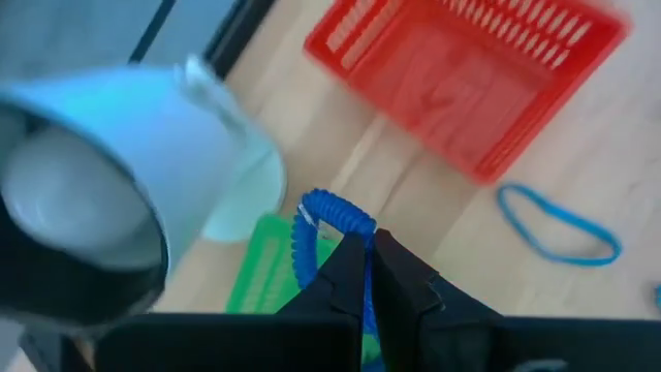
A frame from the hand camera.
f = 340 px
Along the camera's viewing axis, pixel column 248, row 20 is 297 mm out.
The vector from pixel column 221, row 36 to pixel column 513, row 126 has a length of 252 mm.
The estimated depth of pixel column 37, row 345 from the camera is 305 mm.
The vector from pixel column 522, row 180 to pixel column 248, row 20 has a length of 261 mm.
